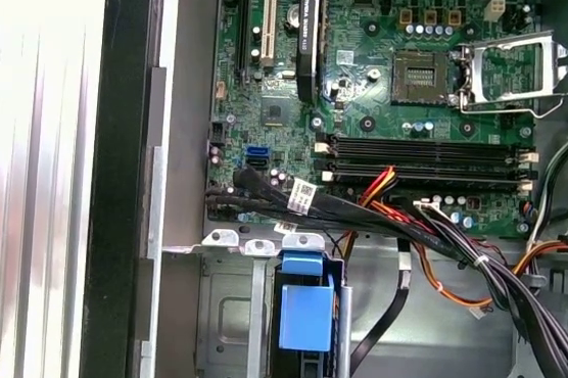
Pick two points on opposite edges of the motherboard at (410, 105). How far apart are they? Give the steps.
Actual span ≈ 22.9 cm
Edge pixels: (212, 97), (527, 111)
Span in the image = √((527 - 212)² + (111 - 97)²) = 315 px
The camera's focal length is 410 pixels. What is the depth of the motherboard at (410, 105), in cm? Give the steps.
Depth = focal length · actual span / span in the image = 410 · 22.9 / 315 = 29.8 cm
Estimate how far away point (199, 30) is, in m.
0.28
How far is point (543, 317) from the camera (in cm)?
22.0
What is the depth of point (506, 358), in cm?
31.4
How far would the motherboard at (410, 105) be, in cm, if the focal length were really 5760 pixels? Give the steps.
Depth = focal length · actual span / span in the image = 5760 · 22.9 / 315 = 418.7 cm
